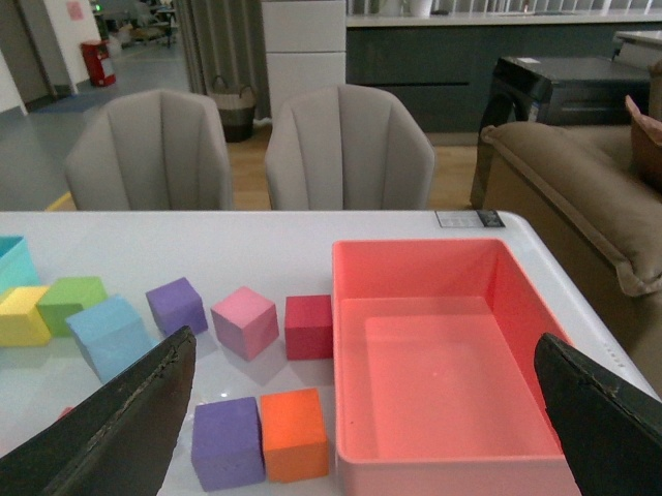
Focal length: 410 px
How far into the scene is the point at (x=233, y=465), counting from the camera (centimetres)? Roughly 38.3 cm from the viewpoint.
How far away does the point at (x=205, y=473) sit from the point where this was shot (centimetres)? Approximately 38.2 cm.
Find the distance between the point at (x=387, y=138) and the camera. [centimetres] 106.9 cm, roughly.
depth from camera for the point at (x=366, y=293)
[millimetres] Roughly 638 mm from the viewpoint.
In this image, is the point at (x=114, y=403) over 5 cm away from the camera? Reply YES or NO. YES.
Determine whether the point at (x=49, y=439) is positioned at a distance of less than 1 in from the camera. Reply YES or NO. NO.
